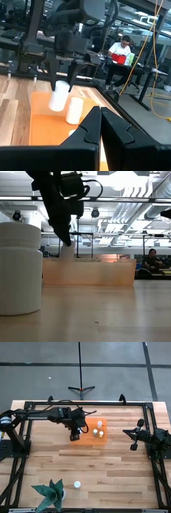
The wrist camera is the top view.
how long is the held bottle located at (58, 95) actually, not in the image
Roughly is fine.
around 3 inches
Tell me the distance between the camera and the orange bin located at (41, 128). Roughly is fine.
Close to 16 inches.
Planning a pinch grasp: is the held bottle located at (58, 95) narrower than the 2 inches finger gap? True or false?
true
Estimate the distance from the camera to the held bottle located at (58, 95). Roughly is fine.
14 inches.
